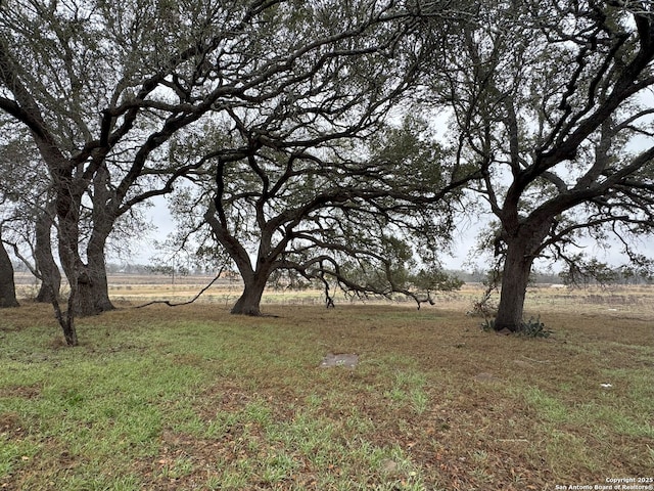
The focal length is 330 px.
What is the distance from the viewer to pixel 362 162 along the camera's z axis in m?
8.98

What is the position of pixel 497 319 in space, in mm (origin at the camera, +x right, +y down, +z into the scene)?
(4618, 2011, 8945)

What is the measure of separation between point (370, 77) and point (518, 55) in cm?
271

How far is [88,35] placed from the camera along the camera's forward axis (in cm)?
570

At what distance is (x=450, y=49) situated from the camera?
6266mm

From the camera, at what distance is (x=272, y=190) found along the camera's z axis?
978cm

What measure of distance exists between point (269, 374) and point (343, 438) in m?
1.80

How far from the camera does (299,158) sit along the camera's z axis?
888 centimetres

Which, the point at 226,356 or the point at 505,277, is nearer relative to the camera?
the point at 226,356

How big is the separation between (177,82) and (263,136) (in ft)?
6.54

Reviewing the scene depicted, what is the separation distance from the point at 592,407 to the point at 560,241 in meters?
8.86

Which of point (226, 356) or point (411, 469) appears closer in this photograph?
point (411, 469)

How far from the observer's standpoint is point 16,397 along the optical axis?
10.3ft

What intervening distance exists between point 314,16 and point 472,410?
6.67 metres

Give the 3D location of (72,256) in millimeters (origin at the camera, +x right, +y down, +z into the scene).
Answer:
(-4149, 175, 5363)

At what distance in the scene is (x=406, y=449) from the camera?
278 cm

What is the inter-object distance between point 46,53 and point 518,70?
8.34 meters

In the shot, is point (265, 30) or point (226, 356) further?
point (265, 30)

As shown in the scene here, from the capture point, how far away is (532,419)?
3.42 metres

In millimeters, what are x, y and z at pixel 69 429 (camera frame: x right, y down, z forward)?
(-2146, 1532, 2752)

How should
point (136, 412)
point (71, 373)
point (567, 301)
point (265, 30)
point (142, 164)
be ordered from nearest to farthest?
1. point (136, 412)
2. point (71, 373)
3. point (265, 30)
4. point (142, 164)
5. point (567, 301)

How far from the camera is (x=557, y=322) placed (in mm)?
11906

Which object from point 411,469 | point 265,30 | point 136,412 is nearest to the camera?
point 411,469
